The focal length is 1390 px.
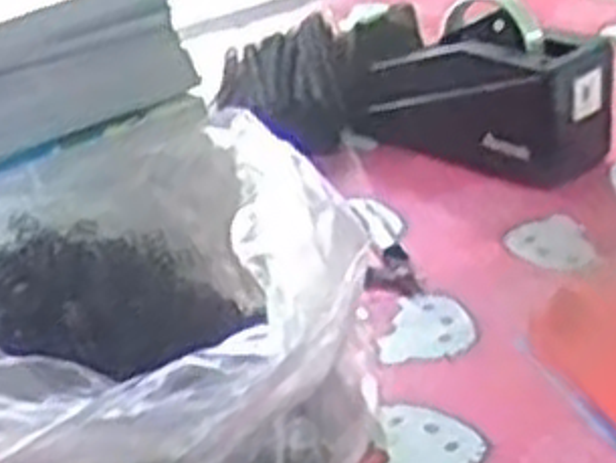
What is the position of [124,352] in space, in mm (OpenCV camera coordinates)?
(-88, 58, 659)

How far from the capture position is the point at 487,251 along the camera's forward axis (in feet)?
3.119

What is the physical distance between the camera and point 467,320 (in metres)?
0.864

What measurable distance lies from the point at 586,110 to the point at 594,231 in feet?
0.323

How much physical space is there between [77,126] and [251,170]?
18.1 cm

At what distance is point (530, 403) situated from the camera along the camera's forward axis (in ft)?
2.528

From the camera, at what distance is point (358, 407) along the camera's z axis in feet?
2.408

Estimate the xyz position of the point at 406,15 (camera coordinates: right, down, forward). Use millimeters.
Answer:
(79, -174, 1142)

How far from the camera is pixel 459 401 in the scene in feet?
2.554

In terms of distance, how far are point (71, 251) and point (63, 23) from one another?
202mm

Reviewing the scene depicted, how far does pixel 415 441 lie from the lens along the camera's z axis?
75.0 cm

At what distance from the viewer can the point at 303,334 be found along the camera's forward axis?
627 mm

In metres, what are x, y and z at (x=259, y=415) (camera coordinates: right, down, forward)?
(-0.022, 0.084, 0.627)

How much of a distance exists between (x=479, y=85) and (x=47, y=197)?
15.29 inches

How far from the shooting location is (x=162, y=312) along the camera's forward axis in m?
0.715

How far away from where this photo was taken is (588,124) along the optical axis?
1016mm
